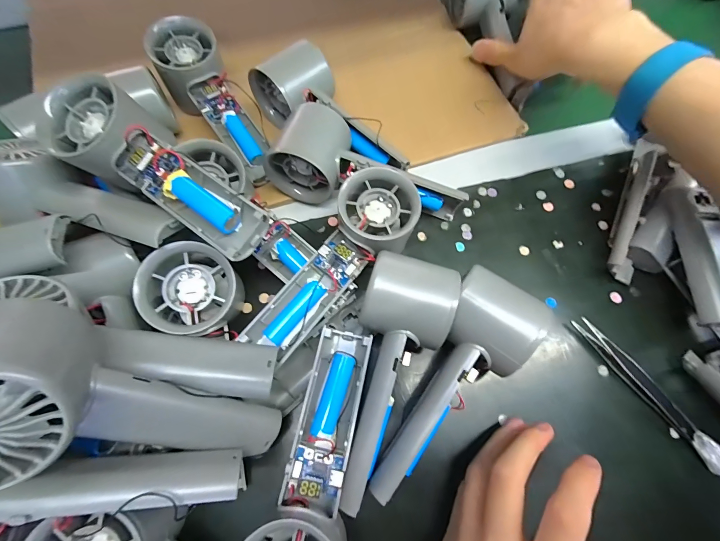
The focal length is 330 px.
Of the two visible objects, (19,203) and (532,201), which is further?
(532,201)

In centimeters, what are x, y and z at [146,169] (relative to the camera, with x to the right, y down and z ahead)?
(-13.6, -6.4, 20.7)

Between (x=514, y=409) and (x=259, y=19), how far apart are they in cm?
58.6

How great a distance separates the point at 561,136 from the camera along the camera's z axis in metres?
0.311

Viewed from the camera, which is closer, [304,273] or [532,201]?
[304,273]

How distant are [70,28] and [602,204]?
0.605 metres

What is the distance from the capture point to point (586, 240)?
0.275 metres

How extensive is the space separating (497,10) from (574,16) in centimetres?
12.3

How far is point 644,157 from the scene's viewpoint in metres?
0.268

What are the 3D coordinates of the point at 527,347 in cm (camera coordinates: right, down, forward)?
(10.0, 4.6, 19.4)

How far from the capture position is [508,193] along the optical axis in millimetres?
292

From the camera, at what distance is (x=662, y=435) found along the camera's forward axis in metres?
0.227

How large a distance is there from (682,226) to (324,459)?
0.303 metres

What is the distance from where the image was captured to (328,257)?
9.30 inches

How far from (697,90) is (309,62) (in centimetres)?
26.3

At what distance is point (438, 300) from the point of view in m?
0.202

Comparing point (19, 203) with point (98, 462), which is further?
point (19, 203)

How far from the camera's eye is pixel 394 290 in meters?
0.204

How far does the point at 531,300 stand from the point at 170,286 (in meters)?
0.231

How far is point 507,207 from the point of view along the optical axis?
11.34 inches

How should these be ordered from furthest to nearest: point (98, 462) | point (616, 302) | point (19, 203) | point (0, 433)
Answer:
point (616, 302), point (19, 203), point (98, 462), point (0, 433)

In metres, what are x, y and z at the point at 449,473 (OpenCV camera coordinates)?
(0.059, 0.134, 0.216)

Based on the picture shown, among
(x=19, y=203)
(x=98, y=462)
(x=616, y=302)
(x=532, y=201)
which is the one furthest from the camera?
(x=532, y=201)
